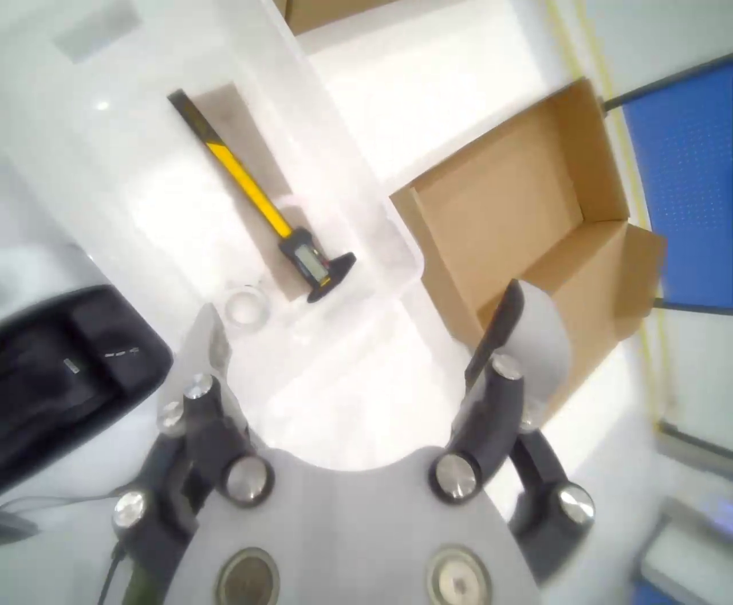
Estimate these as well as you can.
> How far is point (617, 534) from me, looking through this camera?
49.2 inches
> Depth of point (99, 27) from the viewer?
6.8 inches
> Ranking point (631, 183) and point (274, 96) by distance from the camera, which comes out farther?
point (631, 183)
> nearer the camera? point (157, 465) or point (208, 350)
point (157, 465)
